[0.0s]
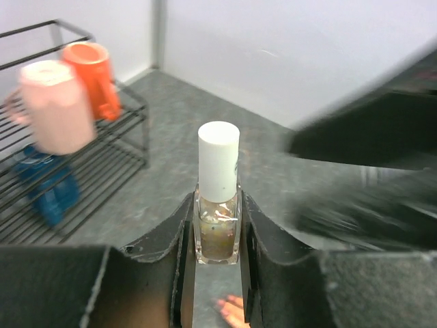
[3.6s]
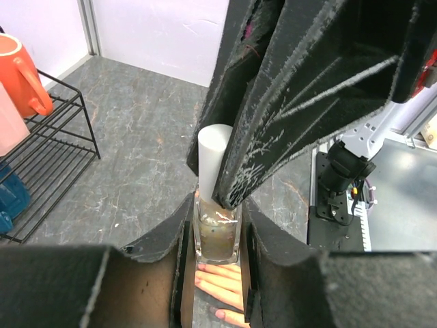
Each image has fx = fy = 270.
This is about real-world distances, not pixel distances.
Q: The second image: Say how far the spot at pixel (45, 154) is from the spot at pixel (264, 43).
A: Estimated: 24 inches.
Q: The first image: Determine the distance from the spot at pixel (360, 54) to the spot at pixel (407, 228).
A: It's about 27 inches.
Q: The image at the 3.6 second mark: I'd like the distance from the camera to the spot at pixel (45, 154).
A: The depth is 22 inches.
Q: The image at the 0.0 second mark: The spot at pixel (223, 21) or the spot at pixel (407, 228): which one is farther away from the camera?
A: The spot at pixel (223, 21), by depth.
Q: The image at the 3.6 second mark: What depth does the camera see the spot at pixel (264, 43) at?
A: Approximately 4 inches.
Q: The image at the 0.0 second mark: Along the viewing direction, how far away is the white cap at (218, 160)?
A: Somewhere near 4 inches.
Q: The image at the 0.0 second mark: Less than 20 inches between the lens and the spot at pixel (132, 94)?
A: no
